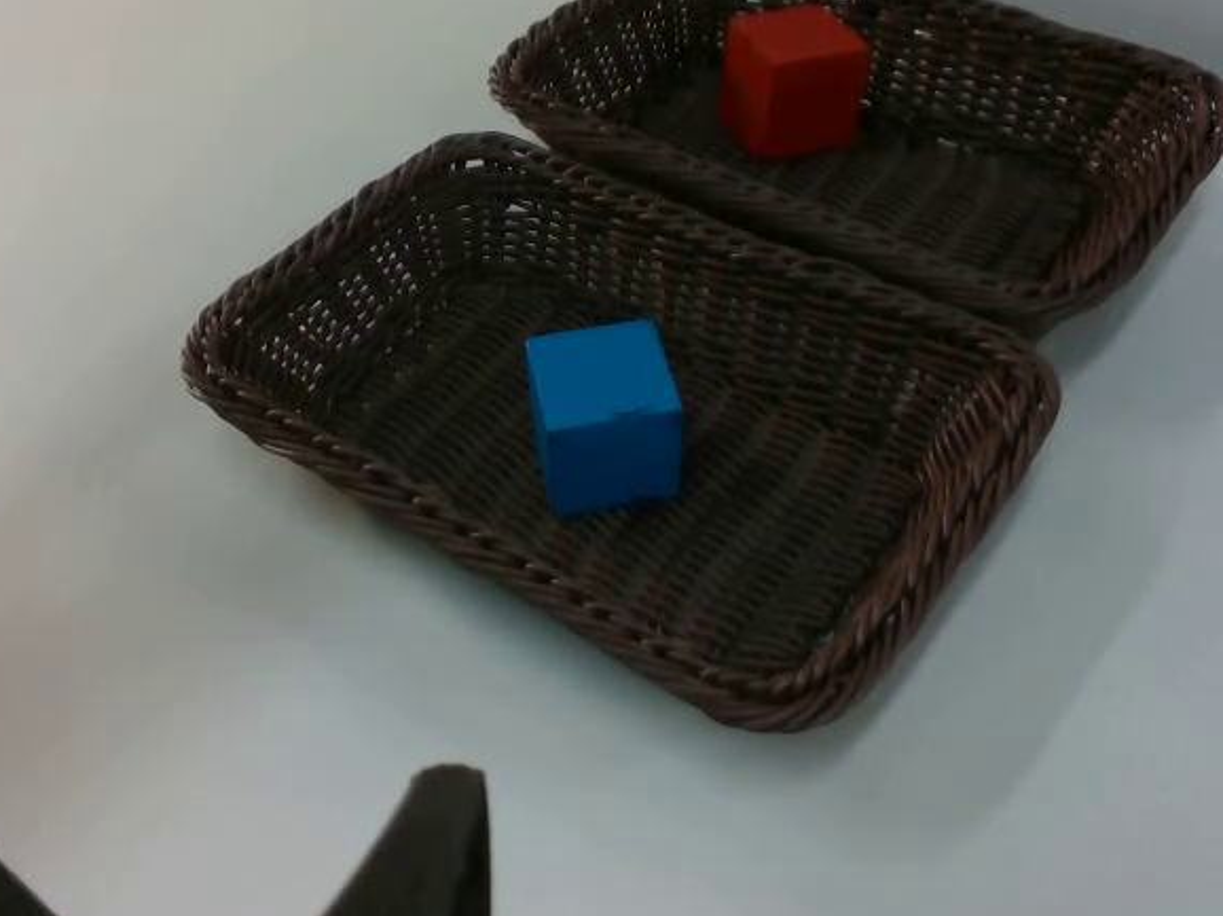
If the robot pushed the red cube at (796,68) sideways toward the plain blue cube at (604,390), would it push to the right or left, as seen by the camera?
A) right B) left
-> B
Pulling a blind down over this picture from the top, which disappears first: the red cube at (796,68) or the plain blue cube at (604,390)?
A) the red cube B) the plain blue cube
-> A
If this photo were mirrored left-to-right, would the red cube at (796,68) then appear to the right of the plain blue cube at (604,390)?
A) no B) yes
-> A
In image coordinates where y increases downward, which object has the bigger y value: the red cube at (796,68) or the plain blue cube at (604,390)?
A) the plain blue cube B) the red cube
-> A
